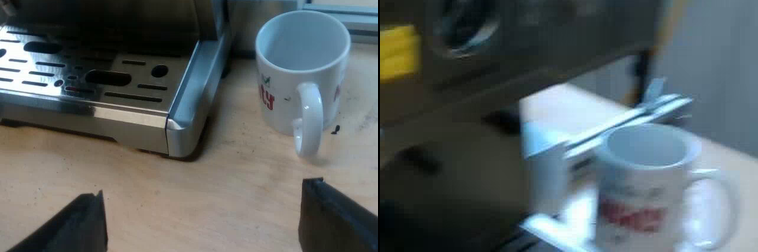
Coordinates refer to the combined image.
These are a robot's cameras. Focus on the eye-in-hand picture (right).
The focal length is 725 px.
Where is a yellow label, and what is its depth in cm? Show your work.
Pixel: (391, 54)
Edge pixels: (391, 25), (394, 79)
Apparent size = sqrt((394 - 391)**2 + (79 - 25)**2) = 54 px
Real size ~ 2.3 cm
Distance = focal length * real size / apparent size = 725 * 2.3 / 54 = 30.9 cm
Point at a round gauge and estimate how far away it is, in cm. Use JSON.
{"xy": [465, 3], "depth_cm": 32.3}
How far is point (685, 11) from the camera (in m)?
1.503
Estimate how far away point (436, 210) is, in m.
0.517
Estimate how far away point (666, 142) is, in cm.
64.1
